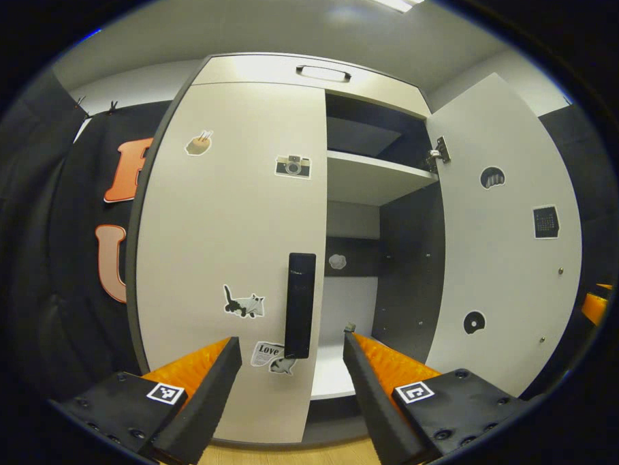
nearer the camera, pixel (204, 151) or pixel (399, 323) = pixel (204, 151)
pixel (141, 194) depth (from camera) = 24 cm
lens-to-pixel (214, 243) distance = 26 cm
depth of pixel (228, 116) = 29 cm
viewer distance to pixel (275, 213) = 28 cm
pixel (454, 310) camera distance = 29 cm
distance pixel (454, 310) to pixel (214, 243) = 40 cm
estimated 3D distance, pixel (399, 323) to pixel (204, 151) = 58 cm
